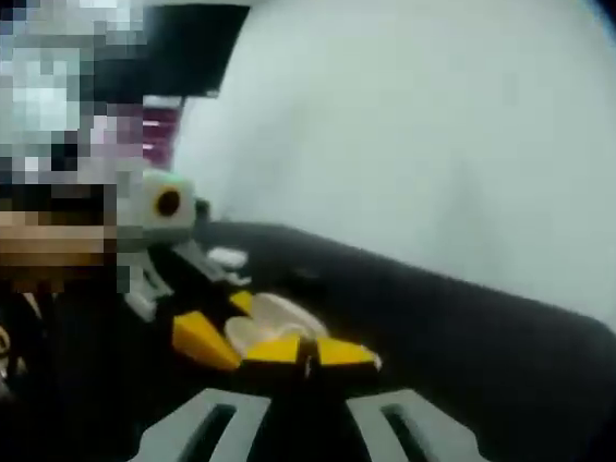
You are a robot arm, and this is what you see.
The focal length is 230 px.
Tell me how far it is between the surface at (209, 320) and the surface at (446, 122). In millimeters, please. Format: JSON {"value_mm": 689}
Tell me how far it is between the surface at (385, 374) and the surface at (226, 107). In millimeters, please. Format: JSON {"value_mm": 1588}
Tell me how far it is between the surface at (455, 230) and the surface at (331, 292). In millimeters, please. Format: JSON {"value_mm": 405}
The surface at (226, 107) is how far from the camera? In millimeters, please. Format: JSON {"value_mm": 1293}
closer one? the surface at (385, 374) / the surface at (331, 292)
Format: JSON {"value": "surface at (385, 374)"}
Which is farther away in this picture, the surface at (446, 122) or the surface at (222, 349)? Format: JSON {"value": "surface at (446, 122)"}
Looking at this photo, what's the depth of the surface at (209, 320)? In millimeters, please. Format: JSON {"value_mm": 136}
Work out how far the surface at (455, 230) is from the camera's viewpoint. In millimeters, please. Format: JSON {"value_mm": 512}
